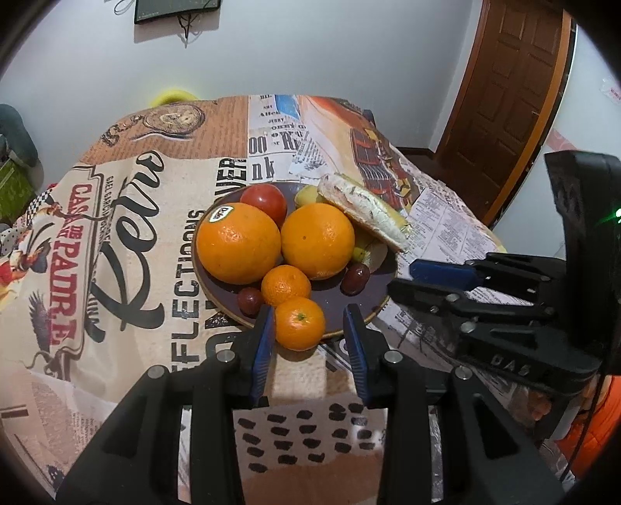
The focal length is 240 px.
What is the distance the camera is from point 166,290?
178 mm

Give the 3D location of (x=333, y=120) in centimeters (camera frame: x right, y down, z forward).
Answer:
(4.6, -26.3, 43.3)

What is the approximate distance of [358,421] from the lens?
133 millimetres

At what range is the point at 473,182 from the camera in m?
1.639

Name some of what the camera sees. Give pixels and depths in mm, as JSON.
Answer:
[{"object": "small orange", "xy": [299, 323], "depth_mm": 138}, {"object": "plate", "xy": [372, 306], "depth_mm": 187}]

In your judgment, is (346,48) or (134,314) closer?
(134,314)

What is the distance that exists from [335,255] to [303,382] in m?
0.097

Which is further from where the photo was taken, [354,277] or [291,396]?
[354,277]

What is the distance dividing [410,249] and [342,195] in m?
0.124

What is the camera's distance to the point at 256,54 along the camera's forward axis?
2.885 ft

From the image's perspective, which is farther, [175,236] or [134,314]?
[175,236]

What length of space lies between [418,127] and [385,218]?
6.730 feet

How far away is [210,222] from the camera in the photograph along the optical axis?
16.0cm

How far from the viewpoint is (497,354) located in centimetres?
6.9

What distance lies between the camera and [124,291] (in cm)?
16.8

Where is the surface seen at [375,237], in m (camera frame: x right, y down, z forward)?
(0.057, -0.011, 0.207)

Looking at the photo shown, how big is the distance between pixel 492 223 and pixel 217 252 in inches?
56.45

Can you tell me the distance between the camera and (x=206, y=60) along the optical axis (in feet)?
2.599
